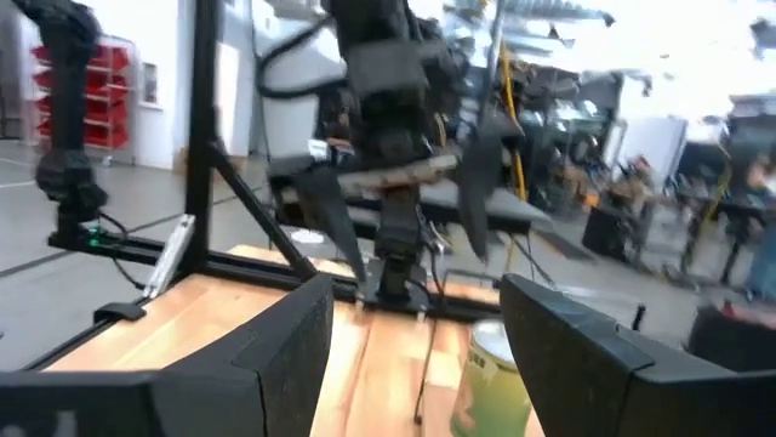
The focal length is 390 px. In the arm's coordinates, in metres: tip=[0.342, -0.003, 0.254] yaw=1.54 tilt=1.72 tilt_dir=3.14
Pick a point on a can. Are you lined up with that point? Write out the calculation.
Can: pixel (491, 376)
Going straight down, the gripper lands: below the image
Gap right in the image ≈ 0.104 m
Gap up in the image ≈ 0.191 m
Image right, in the arm's axes = (cos(yaw), sin(yaw)) = (cos(1.54), sin(1.54)) = (0.031, 1.000)
Image up, in the arm's axes = (-sin(yaw), cos(yaw)) = (-1.000, 0.031)
Move = gap right · image right + gap up · image up = 0.104 · (0.031, 1.000) + 0.191 · (-1.000, 0.031) = (-0.188, 0.110) m
Target = tip + move = (0.342, -0.003) + (-0.188, 0.110) = (0.154, 0.107) m
Distance to move = √((-0.188)² + 0.110²) = 0.218 m
Lined up (within 0.02 m)? 0.218 ≥ 0.02, so no
